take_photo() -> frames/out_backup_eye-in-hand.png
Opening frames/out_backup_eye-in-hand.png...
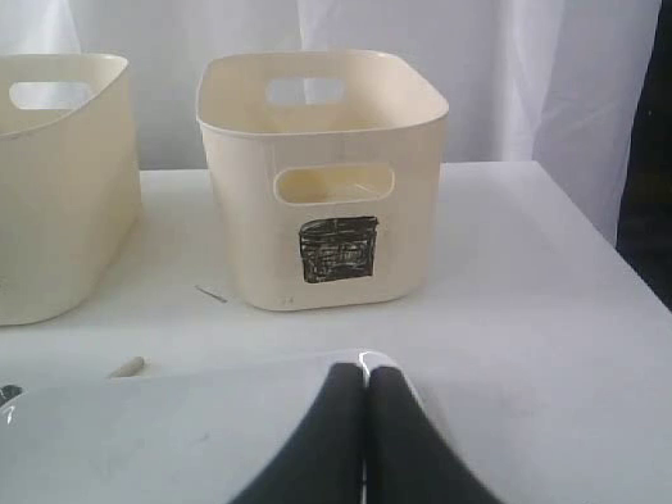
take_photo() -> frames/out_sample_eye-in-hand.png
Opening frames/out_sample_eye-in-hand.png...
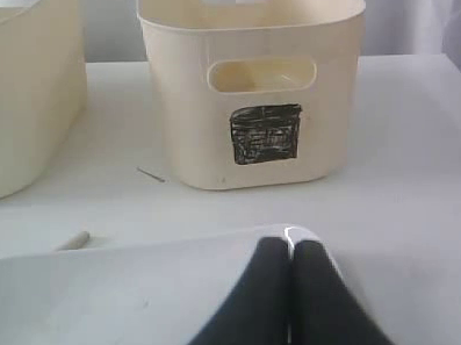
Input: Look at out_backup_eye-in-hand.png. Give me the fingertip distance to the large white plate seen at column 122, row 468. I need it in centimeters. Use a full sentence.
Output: The Euclidean distance from the gripper fingertips to the large white plate seen at column 122, row 468 is 26.9 cm.
